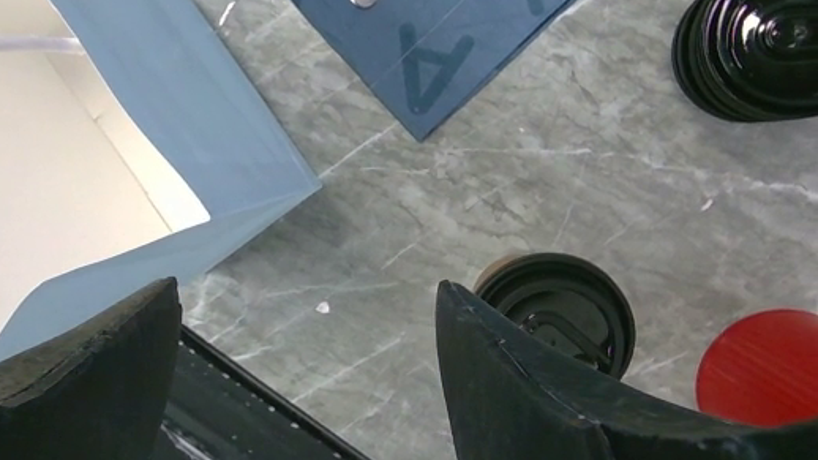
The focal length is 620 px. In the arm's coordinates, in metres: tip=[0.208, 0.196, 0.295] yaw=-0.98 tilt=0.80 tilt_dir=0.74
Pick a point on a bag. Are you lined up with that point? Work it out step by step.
Bag: pixel (7, 187)
Where the gripper would land if it went straight down: (383, 212)
Gap right in the picture ≈ -0.165 m
Gap up in the picture ≈ 0.022 m
Picture right, in the arm's axes = (cos(yaw), sin(yaw)) = (cos(-0.98), sin(-0.98)) = (0.557, -0.830)
Picture up, in the arm's axes = (-sin(yaw), cos(yaw)) = (0.830, 0.557)
Move = gap right · picture right + gap up · picture up = -0.165 · (0.557, -0.830) + 0.022 · (0.830, 0.557) = (-0.074, 0.149) m
Target = tip + move = (0.208, 0.196) + (-0.074, 0.149) = (0.134, 0.345) m
Length of the move = √((-0.074)² + 0.149²) = 0.166 m
Lined up (within 0.02 m)? 0.166 ≥ 0.02, so no
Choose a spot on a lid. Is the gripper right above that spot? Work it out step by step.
Lid: pixel (561, 301)
Where the gripper would land if it went straight down: (383, 212)
Gap right in the picture ≈ 0.099 m
Gap up in the picture ≈ -0.037 m
Picture right, in the arm's axes = (cos(yaw), sin(yaw)) = (cos(-0.98), sin(-0.98)) = (0.557, -0.830)
Picture up, in the arm's axes = (-sin(yaw), cos(yaw)) = (0.830, 0.557)
Move = gap right · picture right + gap up · picture up = 0.099 · (0.557, -0.830) + (-0.037) · (0.830, 0.557) = (0.024, -0.103) m
Target = tip + move = (0.208, 0.196) + (0.024, -0.103) = (0.232, 0.093) m
Length of the move = √(0.024² + (-0.103)²) = 0.106 m
Lined up (within 0.02 m)? 0.106 ≥ 0.02, so no
